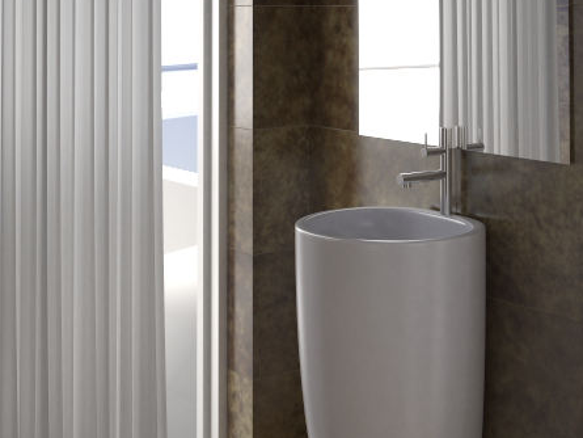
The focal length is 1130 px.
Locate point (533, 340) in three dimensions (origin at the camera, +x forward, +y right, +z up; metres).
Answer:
(2.76, 0.57, -0.28)

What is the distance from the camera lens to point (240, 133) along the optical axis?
3.34 meters

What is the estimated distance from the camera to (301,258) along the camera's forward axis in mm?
2728

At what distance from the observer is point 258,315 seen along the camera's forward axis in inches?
134

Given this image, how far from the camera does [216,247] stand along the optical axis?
346 cm

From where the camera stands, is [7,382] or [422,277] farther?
[7,382]

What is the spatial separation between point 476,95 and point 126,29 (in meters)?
0.93

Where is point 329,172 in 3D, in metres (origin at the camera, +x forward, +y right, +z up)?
(3.34, 0.11, 0.14)

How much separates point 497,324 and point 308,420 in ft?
1.66

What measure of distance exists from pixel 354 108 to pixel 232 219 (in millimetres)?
511

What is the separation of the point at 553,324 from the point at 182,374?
1352 mm

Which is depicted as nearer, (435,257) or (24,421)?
(435,257)

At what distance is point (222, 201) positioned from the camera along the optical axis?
11.3 feet

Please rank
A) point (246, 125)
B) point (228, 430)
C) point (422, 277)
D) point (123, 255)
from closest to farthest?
1. point (422, 277)
2. point (123, 255)
3. point (246, 125)
4. point (228, 430)

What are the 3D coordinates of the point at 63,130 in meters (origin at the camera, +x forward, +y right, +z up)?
(2.93, -0.58, 0.23)

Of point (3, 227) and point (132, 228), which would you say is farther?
point (132, 228)

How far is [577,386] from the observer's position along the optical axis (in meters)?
2.66

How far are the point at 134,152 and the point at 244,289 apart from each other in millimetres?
579

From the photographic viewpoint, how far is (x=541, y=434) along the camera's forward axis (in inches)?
109

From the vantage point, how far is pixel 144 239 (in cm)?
308

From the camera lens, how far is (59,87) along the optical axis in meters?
2.88

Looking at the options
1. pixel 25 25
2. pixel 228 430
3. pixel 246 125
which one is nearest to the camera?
pixel 25 25

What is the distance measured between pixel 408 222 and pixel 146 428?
875mm
